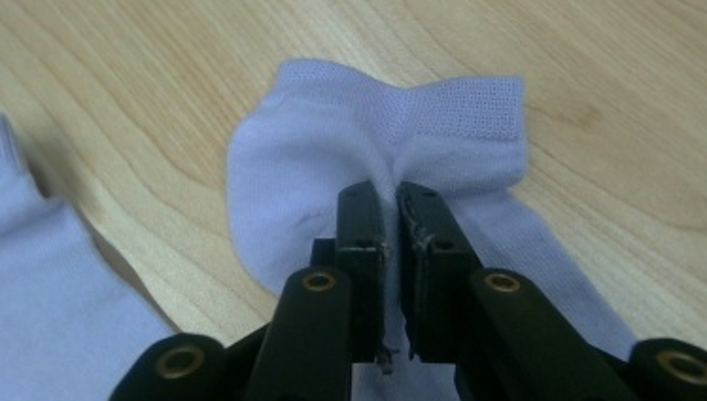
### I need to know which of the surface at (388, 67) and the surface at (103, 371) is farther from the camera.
The surface at (388, 67) sits farther back.

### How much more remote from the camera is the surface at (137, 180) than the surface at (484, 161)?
The surface at (137, 180) sits 2.2 cm further back.

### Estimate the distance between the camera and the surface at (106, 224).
Approximately 11.6 cm.

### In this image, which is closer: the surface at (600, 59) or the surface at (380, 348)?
The surface at (380, 348) is closer to the camera.

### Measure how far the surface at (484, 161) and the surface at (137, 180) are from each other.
It comes to 9.7 cm.

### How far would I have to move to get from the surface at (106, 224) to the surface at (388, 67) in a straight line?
Estimated: 9.5 cm.

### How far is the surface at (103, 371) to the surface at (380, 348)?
I get 7.4 cm.

